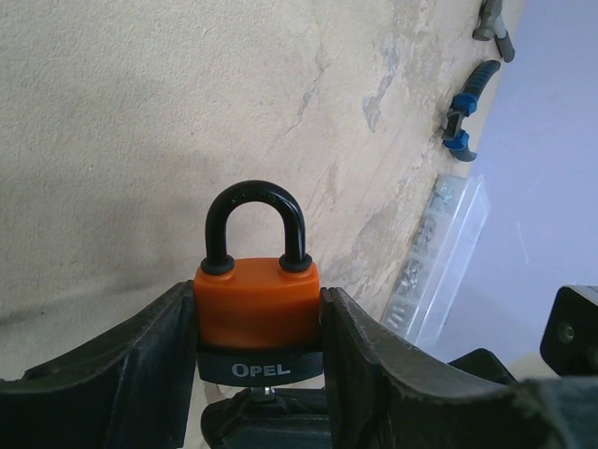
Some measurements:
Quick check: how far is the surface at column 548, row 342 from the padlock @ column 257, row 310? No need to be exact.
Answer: 15 cm.
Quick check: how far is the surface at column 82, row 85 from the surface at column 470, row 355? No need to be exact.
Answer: 20 cm.
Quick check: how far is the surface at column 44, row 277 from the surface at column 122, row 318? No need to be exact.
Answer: 4 cm.
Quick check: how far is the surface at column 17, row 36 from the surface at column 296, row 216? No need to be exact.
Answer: 9 cm.
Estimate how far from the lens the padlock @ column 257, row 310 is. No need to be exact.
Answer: 13 cm.
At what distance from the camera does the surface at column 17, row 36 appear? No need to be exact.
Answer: 10 cm.
